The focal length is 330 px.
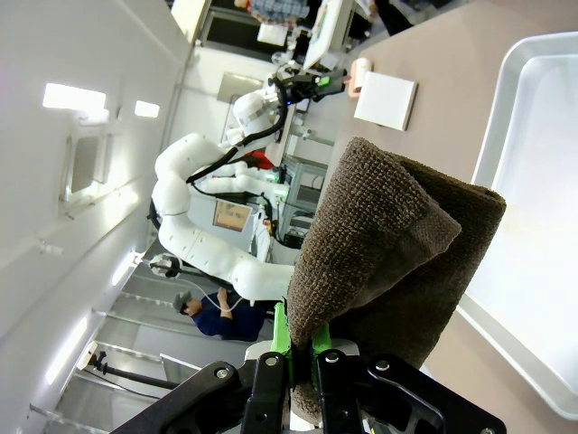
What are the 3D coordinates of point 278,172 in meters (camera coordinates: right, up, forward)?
(-0.092, 0.458, 2.900)

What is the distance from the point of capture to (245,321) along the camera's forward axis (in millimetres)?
2866

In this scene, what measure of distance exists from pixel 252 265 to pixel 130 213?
13.101 feet

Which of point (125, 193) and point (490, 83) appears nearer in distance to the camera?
point (490, 83)

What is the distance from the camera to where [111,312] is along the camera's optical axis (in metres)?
3.812

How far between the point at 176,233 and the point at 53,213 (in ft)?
7.356

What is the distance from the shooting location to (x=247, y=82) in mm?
5513

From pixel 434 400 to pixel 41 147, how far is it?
2724mm

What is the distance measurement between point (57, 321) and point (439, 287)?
3.375 meters

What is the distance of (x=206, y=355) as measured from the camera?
3.713 metres

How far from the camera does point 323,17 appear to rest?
5.774ft

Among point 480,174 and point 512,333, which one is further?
point 480,174

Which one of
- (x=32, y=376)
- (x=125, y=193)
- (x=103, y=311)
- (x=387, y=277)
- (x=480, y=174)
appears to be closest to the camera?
(x=387, y=277)

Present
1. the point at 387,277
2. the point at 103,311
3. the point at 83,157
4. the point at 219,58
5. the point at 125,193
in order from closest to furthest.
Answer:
1. the point at 387,277
2. the point at 83,157
3. the point at 103,311
4. the point at 125,193
5. the point at 219,58

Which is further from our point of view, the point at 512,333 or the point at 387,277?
the point at 512,333

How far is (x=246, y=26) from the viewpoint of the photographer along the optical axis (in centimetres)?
506.0

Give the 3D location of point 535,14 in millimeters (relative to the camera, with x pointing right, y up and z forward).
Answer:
(335, 284, 288)

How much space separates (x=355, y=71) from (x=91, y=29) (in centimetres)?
251.3

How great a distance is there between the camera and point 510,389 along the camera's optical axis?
26.8 cm

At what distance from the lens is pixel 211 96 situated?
215.56 inches

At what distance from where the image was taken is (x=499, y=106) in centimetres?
34.4

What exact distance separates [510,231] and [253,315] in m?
2.721

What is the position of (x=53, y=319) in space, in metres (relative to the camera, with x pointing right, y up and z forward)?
(-2.177, -0.883, 2.418)
